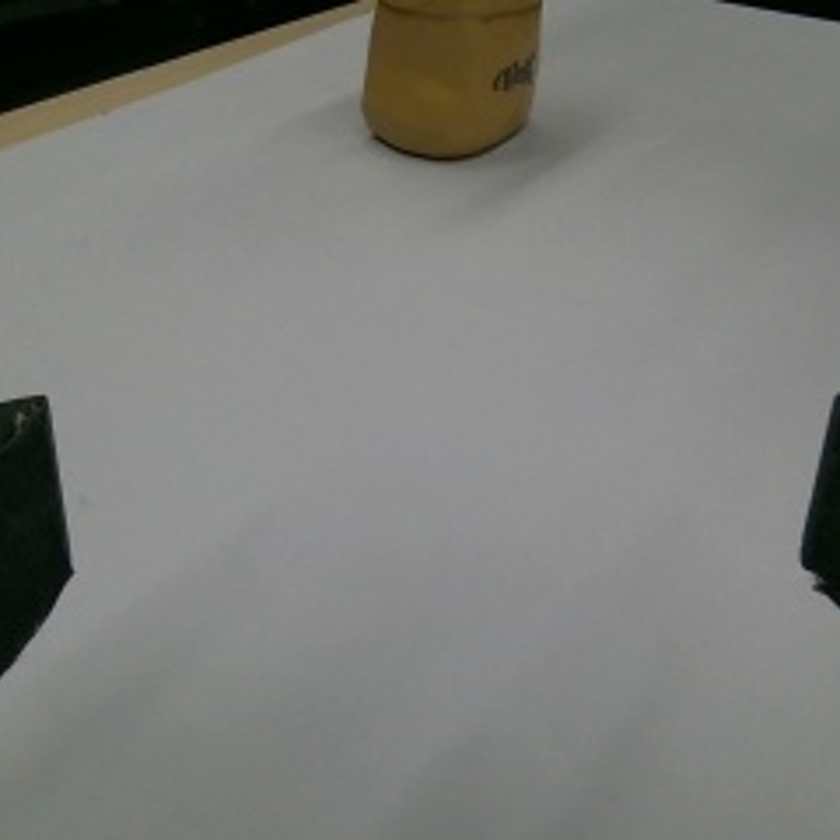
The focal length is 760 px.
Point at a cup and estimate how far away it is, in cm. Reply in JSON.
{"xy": [453, 71], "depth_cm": 31.8}
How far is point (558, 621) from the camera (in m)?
0.17
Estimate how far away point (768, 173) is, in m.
0.33
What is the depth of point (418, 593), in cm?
17.7
